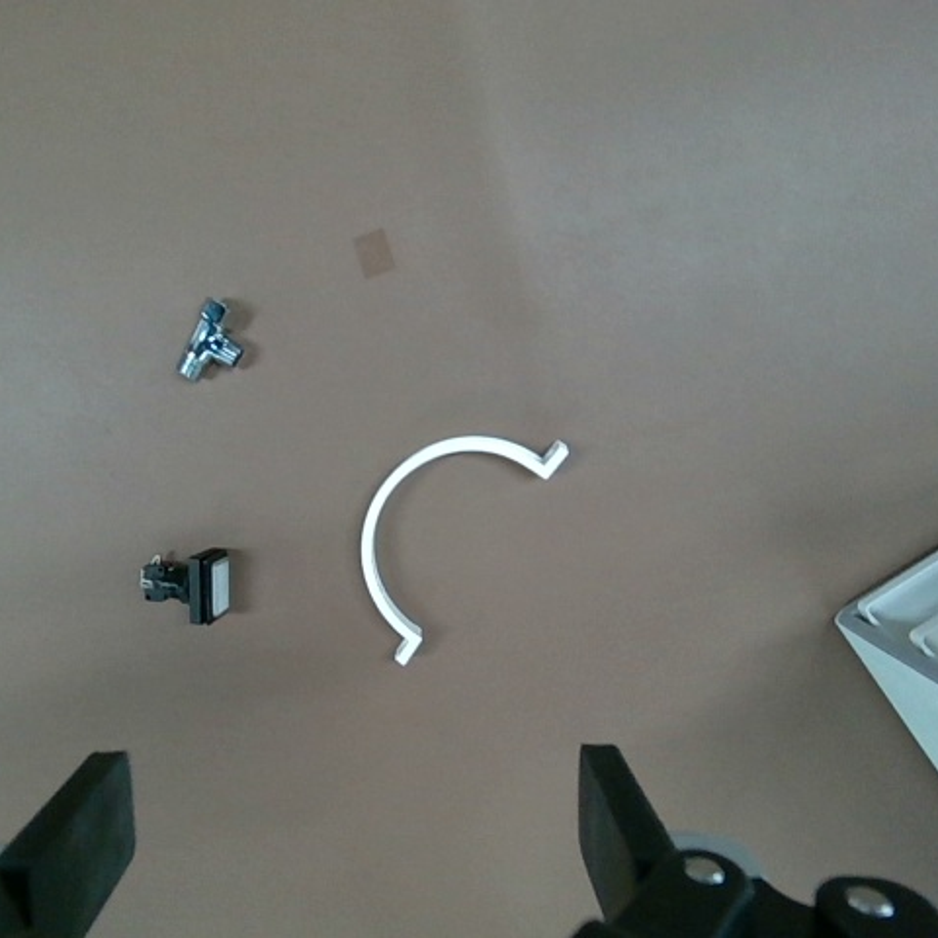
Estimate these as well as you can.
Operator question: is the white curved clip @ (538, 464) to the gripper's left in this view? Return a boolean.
False
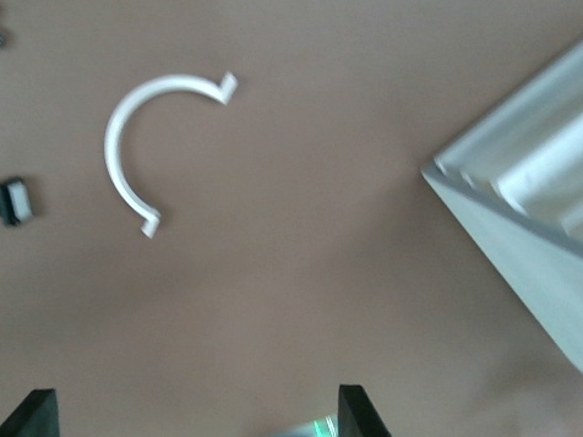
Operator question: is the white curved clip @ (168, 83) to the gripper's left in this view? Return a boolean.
True
